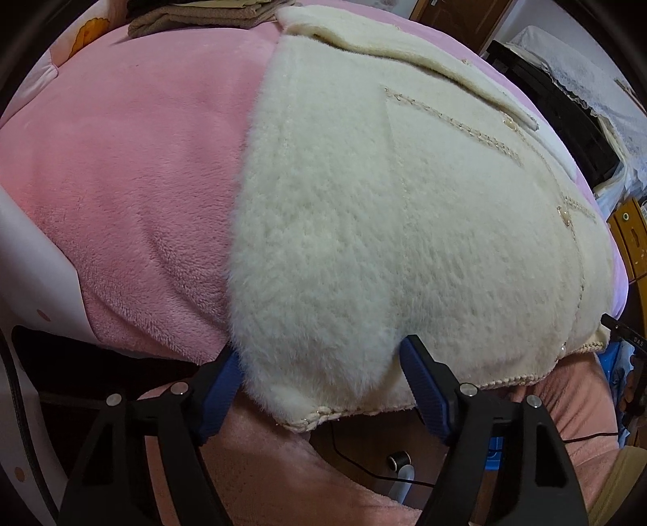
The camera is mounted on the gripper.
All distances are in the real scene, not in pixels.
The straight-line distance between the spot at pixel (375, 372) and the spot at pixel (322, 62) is 0.201 m.
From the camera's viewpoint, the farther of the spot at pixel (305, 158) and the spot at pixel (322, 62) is the spot at pixel (322, 62).
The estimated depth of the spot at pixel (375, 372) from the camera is 0.100 m.
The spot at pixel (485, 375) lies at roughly 0.111 m from the camera.
